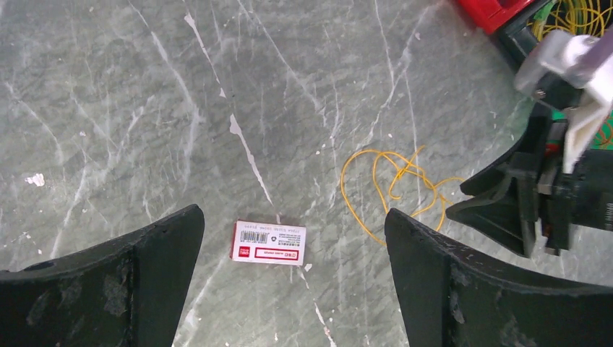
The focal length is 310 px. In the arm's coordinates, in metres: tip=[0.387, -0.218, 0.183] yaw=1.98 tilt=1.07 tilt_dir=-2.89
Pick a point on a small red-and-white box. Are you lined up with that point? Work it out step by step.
Small red-and-white box: at (269, 243)
Where the gripper would land, going straight down: (252, 219)
Gap right in the picture ≈ 0.015 m
Gap up in the picture ≈ -0.023 m
Picture right, in the arm's axes = (cos(yaw), sin(yaw)) = (cos(1.98), sin(1.98)) = (-0.398, 0.917)
Picture up, in the arm's axes = (-sin(yaw), cos(yaw)) = (-0.917, -0.398)
Move = gap right × picture right + gap up × picture up = 0.015 × (-0.398, 0.917) + (-0.023) × (-0.917, -0.398) = (0.015, 0.023) m
Target = tip + move = (0.387, -0.218) + (0.015, 0.023) = (0.402, -0.195) m
Length of the move = √(0.015² + 0.023²) = 0.027 m
Lined up (within 0.02 m)? 0.027 ≥ 0.02, so no
